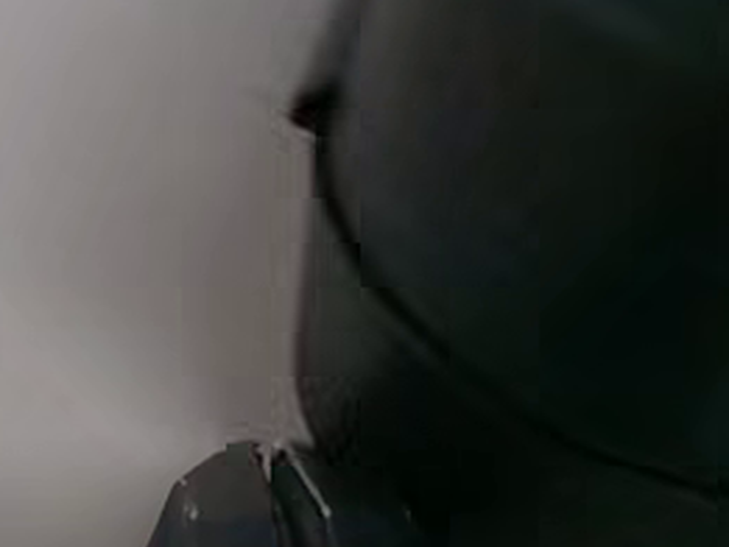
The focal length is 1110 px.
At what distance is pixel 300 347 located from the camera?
0.097 metres

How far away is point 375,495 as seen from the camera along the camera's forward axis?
2.87 inches

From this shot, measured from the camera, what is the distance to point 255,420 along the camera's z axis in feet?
0.333

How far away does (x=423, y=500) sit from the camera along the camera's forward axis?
0.270ft

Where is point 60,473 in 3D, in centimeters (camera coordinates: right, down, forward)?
(-2.8, 1.8, 9.7)

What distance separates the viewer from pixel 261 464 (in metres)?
0.078

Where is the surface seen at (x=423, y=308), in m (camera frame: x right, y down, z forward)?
(0.004, 0.002, 0.075)

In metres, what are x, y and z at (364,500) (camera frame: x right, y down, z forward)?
(0.000, 0.015, 0.072)

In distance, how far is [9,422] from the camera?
0.319 ft

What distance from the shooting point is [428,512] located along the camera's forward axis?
0.083 meters

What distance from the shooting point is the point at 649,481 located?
0.070m

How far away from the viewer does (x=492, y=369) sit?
73mm
